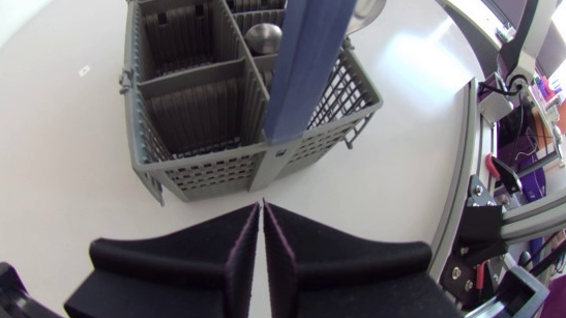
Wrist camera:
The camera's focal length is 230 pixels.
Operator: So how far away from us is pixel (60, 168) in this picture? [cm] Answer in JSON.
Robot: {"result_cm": 17.6}
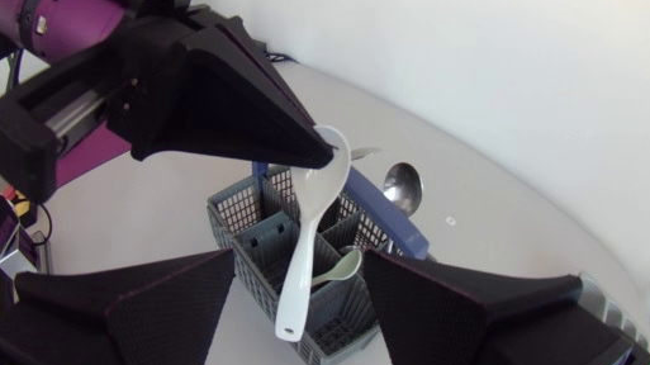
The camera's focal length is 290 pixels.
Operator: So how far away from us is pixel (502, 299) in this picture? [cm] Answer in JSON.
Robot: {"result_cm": 4.7}
